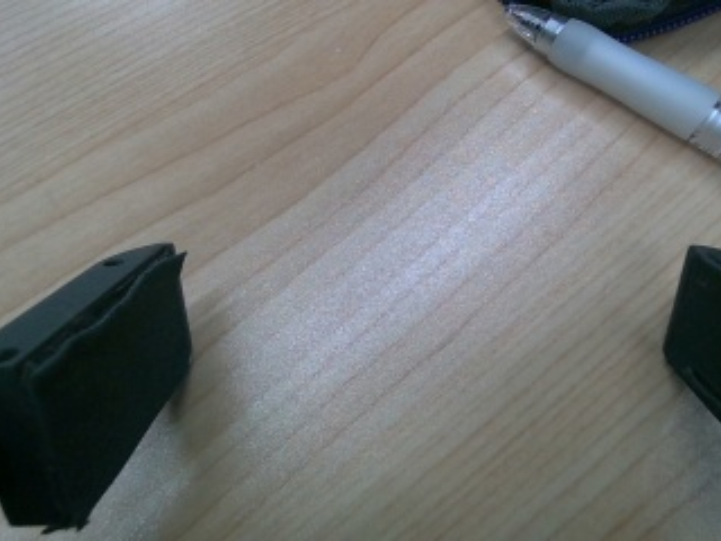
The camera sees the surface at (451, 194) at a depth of 4 inches.
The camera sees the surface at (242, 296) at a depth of 4 inches.
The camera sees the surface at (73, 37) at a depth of 5 inches.
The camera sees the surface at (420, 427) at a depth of 4 inches.
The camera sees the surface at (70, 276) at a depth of 4 inches.
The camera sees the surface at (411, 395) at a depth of 4 inches.
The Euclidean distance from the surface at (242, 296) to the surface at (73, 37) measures 4 inches.
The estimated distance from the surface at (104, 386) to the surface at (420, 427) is 2 inches.
